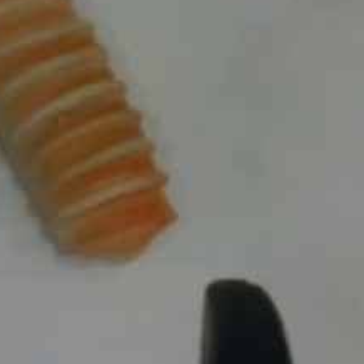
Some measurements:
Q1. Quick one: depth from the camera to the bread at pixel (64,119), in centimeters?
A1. around 45.5 centimeters

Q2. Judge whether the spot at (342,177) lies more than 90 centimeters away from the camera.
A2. no

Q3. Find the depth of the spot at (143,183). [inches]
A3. around 17.9 inches

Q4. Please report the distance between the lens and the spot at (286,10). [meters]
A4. around 0.533 meters

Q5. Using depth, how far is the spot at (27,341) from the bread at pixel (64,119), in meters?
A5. around 0.103 meters

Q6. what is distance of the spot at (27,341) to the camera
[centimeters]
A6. around 46.7 centimeters

